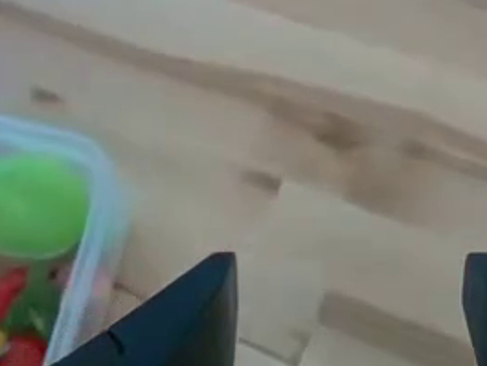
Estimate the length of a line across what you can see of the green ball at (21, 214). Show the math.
Actual span ≈ 5.3 cm
Opposite edges: (21, 153), (21, 258)
Apparent span = 258 − 153 = 105 px
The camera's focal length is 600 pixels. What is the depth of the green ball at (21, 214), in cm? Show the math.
Distance from the camera = focal length × actual span ÷ apparent span = 600 × 5.3 ÷ 105 = 30.3 cm
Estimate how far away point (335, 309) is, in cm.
30.9
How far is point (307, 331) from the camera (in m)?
0.309
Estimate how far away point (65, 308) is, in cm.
25.6
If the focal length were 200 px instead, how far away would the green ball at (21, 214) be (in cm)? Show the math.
Distance from the camera = focal length × actual span ÷ apparent span = 200 × 5.3 ÷ 105 = 10.1 cm
